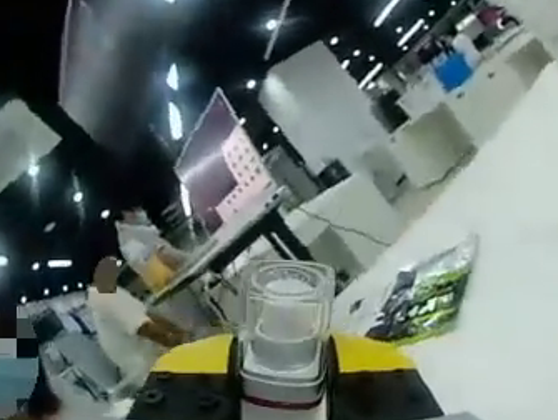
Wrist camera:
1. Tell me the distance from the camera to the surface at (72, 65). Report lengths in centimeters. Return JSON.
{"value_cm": 77.4}
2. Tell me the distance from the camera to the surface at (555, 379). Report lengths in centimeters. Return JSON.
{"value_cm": 14.0}
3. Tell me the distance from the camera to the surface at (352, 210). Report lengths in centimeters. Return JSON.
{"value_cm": 209.4}
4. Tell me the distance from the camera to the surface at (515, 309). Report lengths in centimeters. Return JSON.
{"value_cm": 22.6}
